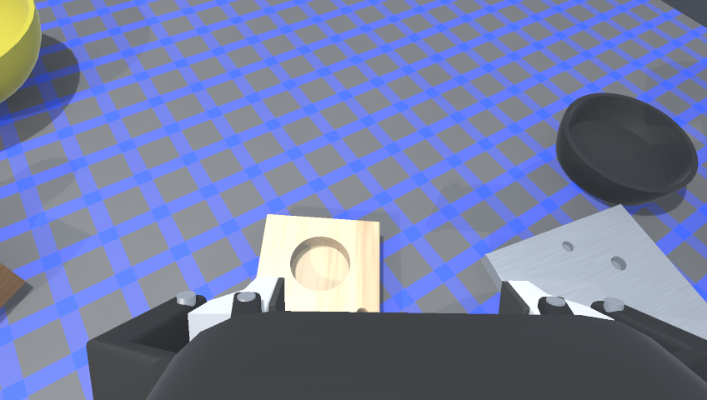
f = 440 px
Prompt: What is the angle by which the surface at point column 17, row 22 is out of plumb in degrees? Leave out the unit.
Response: 33

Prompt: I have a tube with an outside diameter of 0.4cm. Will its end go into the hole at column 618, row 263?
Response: Yes

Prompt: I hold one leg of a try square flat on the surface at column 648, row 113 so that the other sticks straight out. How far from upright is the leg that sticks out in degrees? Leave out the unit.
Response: 84

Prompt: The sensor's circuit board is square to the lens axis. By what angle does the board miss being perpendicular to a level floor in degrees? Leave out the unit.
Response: 56

